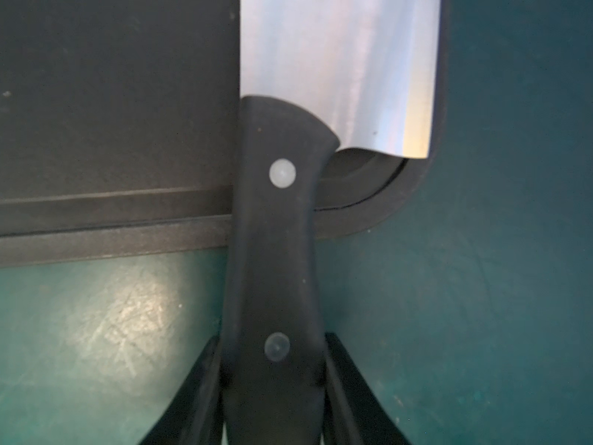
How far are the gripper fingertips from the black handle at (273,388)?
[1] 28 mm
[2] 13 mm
[1]
